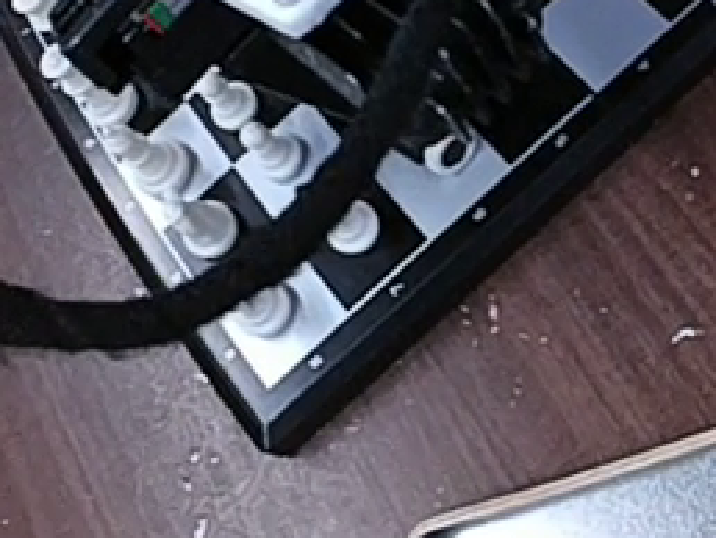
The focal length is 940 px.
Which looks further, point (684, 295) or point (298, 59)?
point (684, 295)

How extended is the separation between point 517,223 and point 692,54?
0.072m

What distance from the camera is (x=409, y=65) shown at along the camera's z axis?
0.145m

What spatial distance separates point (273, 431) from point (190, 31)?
12.0 centimetres

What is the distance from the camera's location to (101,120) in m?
0.313

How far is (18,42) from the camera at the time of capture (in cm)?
34.7

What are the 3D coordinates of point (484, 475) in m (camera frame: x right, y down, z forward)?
(0.035, 0.059, 0.265)

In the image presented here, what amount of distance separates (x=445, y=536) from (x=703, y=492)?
0.074 meters

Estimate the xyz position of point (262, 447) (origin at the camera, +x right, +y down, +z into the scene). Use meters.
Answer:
(-0.029, 0.052, 0.273)

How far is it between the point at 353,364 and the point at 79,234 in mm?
124

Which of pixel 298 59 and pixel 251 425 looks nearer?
pixel 298 59

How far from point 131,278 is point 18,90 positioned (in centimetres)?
10.2

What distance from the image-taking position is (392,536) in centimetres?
27.0

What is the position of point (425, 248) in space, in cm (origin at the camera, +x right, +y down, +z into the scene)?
(1.9, -0.6, 26.9)

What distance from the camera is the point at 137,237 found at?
30.4cm

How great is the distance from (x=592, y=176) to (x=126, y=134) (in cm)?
15.4

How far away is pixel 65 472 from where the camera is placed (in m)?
0.312

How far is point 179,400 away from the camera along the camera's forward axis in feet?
0.993

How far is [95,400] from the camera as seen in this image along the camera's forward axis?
0.313m

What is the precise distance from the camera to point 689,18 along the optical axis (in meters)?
0.258
